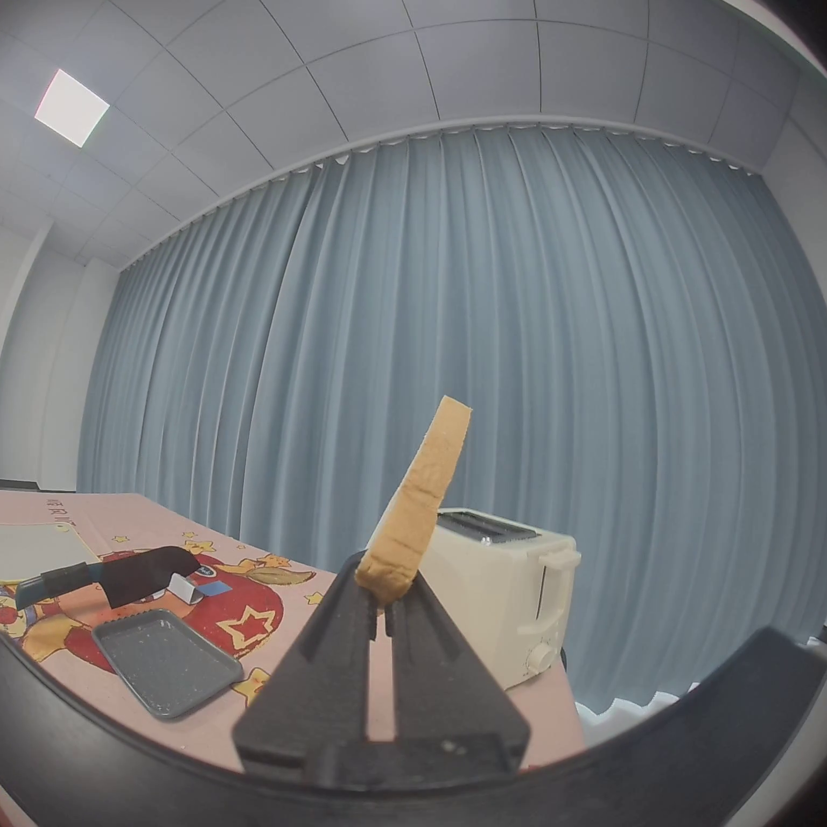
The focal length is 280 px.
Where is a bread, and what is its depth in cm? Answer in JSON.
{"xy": [399, 541], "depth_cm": 6.4}
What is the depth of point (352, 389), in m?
1.094
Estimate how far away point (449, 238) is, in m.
1.068
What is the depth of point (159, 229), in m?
2.002
